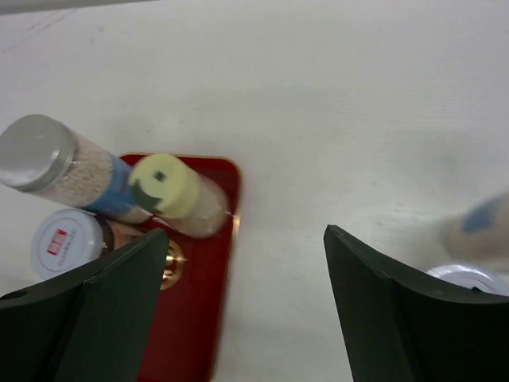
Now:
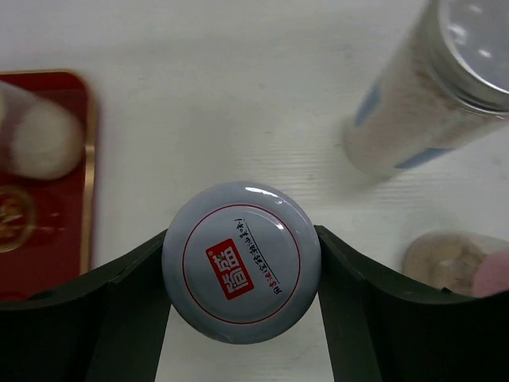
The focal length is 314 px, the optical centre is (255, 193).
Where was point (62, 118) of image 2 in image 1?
[225, 196]
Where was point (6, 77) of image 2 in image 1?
[183, 159]
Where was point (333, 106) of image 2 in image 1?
[437, 207]
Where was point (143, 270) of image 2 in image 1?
on the gripper
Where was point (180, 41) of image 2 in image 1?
[312, 142]
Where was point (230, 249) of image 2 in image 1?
hidden
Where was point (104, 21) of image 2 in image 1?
[254, 122]
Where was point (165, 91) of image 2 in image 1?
[297, 180]
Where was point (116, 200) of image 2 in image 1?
[250, 261]
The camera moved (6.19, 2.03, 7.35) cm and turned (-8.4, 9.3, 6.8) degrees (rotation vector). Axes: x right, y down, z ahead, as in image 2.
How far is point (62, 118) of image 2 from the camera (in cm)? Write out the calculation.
Same point in image 1: (225, 196)
Lens distortion: small
Without the rotation = (225, 196) rotated by (8.4, -9.3, -6.8) degrees = (170, 156)
Parallax in x = 170 - 62 = 108 px
Pixels from centre = 170 - 255 = -85 px
Depth = (focal length * move right - pixels from centre * move ahead) / parallax = (314 * 6.19 - (-85) * 7.35) / 108 = (1943.66 - (-624.75)) / 108 = 2568.41 / 108 = 23.8 cm
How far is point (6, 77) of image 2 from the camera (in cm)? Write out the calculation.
Same point in image 1: (183, 159)
Lens distortion: small
Without the rotation = (183, 159) rotated by (8.4, -9.3, -6.8) degrees = (117, 121)
Parallax in x = 117 - 6 = 111 px
Pixels from centre = 117 - 255 = -138 px
Depth = (focal length * move right - pixels from centre * move ahead) / parallax = (314 * 6.19 - (-138) * 7.35) / 111 = (1943.66 - (-1014.3)) / 111 = 2957.96 / 111 = 26.6 cm
